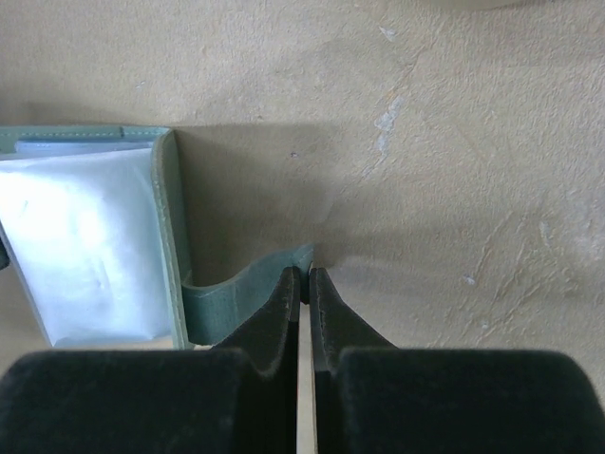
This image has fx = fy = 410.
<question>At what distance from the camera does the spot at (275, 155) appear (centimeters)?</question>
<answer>Depth: 16.0 cm.</answer>
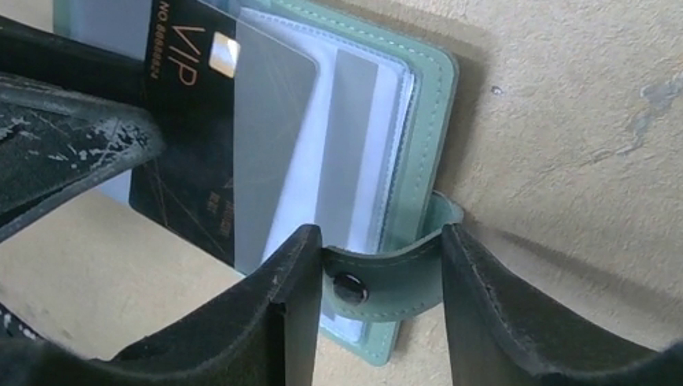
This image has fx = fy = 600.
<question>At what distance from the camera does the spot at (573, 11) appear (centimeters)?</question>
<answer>Depth: 12.3 cm.</answer>
